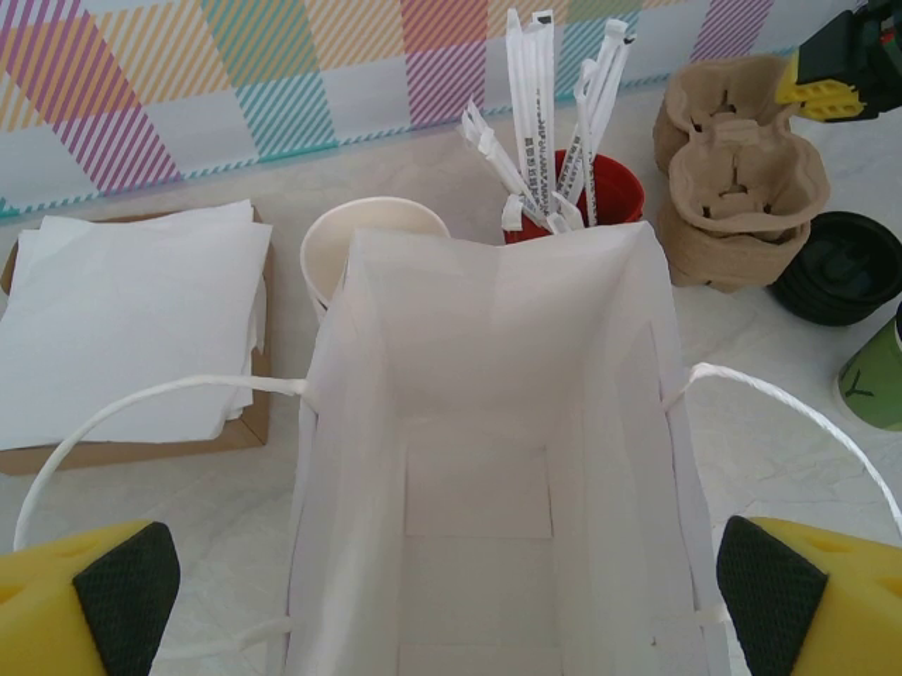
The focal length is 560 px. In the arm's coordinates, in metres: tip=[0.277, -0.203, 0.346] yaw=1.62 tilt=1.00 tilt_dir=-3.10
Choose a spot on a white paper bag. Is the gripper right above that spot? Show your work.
White paper bag: at (479, 352)
Where the gripper would land: (441, 644)
Offset right in the picture ~ 0.020 m
Offset up in the picture ~ 0.123 m
Picture right, in the arm's axes = (cos(yaw), sin(yaw)) = (cos(1.62), sin(1.62)) = (-0.049, 0.999)
Picture up, in the arm's axes = (-sin(yaw), cos(yaw)) = (-0.999, -0.049)
Move = offset right * picture right + offset up * picture up = 0.020 * (-0.049, 0.999) + 0.123 * (-0.999, -0.049) = (-0.124, 0.014) m
Target = tip + move = (0.277, -0.203) + (-0.124, 0.014) = (0.153, -0.189) m
Distance to move = sqrt((-0.124)**2 + 0.014**2) = 0.125 m
Lined up (within 0.02 m)? 0.125 >= 0.02, so no
